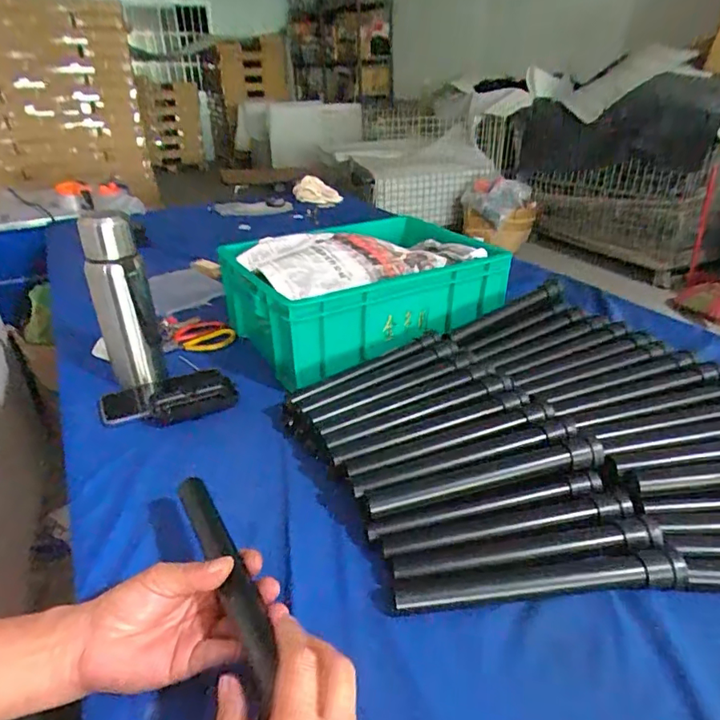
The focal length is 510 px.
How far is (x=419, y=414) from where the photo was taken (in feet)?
1.963

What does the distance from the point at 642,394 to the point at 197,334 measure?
25.73 inches

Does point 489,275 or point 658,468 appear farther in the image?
point 489,275

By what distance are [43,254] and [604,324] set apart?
127.6 centimetres

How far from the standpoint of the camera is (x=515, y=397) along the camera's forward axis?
608 mm

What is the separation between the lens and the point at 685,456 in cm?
53.1

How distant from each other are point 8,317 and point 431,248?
1.151m

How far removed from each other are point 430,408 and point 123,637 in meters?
0.377

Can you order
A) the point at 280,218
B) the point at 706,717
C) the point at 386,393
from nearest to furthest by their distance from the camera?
1. the point at 706,717
2. the point at 386,393
3. the point at 280,218

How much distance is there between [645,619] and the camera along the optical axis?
0.410 meters

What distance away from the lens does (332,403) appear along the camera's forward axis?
62.2 cm

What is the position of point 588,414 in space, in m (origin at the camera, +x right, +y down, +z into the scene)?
(0.269, 0.064, 0.603)

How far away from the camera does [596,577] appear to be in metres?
0.434

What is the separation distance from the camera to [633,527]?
473 mm

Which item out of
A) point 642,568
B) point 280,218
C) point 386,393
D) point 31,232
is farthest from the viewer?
point 280,218

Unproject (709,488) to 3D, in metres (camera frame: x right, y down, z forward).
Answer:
(0.344, 0.127, 0.504)

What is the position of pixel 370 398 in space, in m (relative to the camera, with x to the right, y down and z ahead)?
(0.013, 0.047, 0.634)

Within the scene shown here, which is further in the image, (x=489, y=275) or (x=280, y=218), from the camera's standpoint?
(x=280, y=218)

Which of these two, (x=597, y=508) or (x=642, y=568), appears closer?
(x=642, y=568)

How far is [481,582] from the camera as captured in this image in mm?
433

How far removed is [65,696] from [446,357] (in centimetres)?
52.2

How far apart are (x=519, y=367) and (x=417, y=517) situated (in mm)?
302

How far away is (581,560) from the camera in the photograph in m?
0.447
